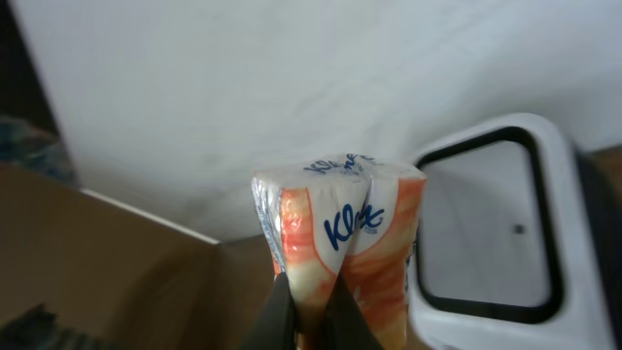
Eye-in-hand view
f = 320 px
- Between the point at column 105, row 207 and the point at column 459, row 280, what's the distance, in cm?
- 82.9 cm
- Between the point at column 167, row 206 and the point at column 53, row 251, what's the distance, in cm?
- 27.3 cm
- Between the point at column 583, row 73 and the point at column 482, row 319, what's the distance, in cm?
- 14.1 cm
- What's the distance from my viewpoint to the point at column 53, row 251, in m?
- 0.691 m
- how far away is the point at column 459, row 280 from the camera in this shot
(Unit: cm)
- 16.1 cm
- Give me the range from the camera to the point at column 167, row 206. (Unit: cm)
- 69.1 cm
